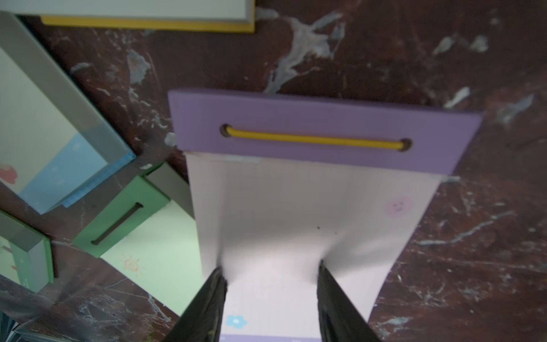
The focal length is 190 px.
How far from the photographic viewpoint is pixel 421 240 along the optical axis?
9.7cm

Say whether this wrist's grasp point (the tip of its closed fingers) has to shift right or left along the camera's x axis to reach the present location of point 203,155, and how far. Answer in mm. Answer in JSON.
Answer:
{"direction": "left", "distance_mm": 26}

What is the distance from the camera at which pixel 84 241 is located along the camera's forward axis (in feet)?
0.409

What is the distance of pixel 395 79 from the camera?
0.222 feet

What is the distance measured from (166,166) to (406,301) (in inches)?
6.42

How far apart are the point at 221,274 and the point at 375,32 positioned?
10.8cm

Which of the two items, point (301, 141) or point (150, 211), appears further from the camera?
point (150, 211)

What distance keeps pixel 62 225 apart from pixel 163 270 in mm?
108

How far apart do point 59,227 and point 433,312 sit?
0.286 m

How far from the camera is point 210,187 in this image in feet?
0.264

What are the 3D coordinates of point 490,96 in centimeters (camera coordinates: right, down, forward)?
(7.5, -2.2, 6.5)

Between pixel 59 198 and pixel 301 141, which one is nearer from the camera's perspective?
pixel 301 141

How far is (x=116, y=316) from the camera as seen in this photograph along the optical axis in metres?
0.238

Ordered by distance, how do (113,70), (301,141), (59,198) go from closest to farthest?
(301,141) < (113,70) < (59,198)

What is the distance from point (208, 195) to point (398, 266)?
11.0 cm

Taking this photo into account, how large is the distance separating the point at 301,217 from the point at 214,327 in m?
0.056

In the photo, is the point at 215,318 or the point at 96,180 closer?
the point at 215,318

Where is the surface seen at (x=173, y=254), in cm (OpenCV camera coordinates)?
(-5.9, 5.0, 11.9)

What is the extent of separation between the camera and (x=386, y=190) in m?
0.078

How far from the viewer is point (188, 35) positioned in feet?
0.243

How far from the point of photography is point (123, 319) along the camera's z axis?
23.5 cm

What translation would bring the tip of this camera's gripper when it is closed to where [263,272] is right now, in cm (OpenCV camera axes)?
(-0.3, -0.1, 0.2)

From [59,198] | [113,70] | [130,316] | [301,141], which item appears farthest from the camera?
[130,316]

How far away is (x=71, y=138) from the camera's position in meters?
0.090

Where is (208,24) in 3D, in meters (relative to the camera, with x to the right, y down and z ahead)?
(-0.021, -0.046, 0.067)

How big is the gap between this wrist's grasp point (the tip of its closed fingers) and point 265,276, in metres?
0.004

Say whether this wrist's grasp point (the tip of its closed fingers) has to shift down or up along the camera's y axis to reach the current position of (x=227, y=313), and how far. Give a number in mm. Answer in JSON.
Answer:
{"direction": "down", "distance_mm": 28}
